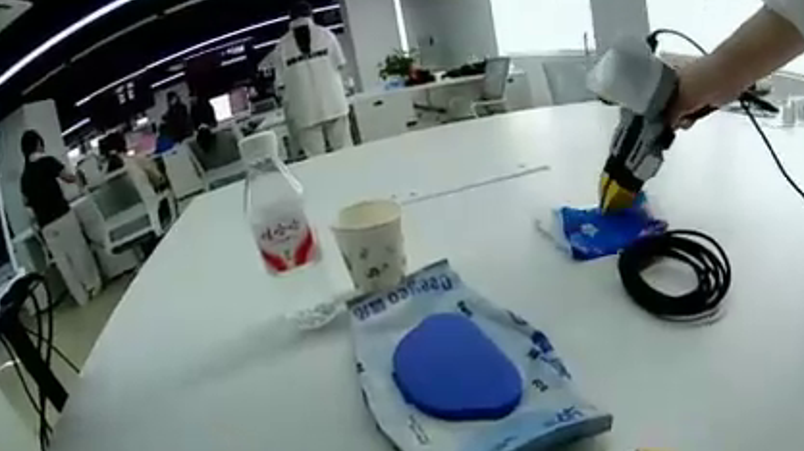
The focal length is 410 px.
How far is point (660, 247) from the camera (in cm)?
35.4
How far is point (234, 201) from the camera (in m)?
0.840
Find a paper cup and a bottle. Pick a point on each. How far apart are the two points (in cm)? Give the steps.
Paper cup: pixel (357, 228), depth ≈ 32.5 cm
Bottle: pixel (284, 236), depth ≈ 30.3 cm
Difference across the image ≈ 5.6 cm
Depth difference = 32.5 − 30.3 = 2.2 cm
Straight-line distance = √(difference across the image² + depth difference²) = √(5.6² + 2.2²) = 6.0 cm
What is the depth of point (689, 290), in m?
0.309
